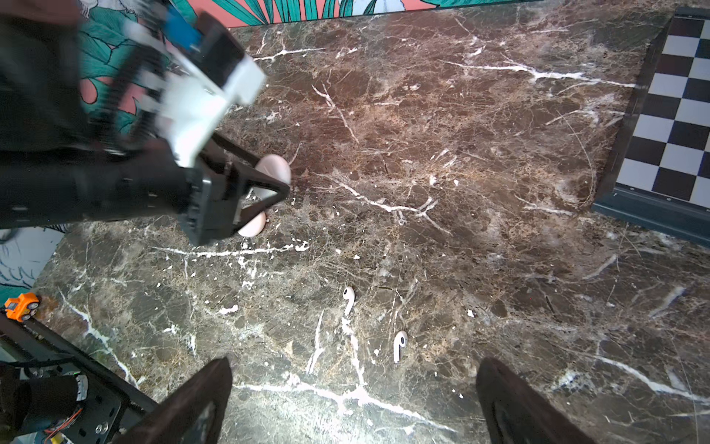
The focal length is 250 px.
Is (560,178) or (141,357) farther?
(141,357)

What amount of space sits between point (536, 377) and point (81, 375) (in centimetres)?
61.3

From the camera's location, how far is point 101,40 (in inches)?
22.10

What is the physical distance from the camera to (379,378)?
0.283 meters

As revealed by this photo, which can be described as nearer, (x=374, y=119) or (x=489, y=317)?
(x=489, y=317)

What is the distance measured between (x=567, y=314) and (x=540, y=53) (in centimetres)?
34.6

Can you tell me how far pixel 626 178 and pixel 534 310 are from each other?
0.506 feet

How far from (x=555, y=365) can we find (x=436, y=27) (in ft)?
1.641

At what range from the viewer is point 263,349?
0.330m

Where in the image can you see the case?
[274, 169]

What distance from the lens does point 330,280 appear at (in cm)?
33.7

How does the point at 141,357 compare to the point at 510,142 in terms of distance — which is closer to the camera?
the point at 510,142

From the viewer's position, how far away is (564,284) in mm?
266

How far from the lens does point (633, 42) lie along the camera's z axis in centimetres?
33.3

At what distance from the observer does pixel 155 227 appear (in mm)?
460

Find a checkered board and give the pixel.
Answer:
(672, 107)

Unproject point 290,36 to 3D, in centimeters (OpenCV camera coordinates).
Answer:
(-13.7, -39.6, 54.3)

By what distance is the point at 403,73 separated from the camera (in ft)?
1.385

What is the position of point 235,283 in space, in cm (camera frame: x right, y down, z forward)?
(-17.7, 7.6, 37.5)
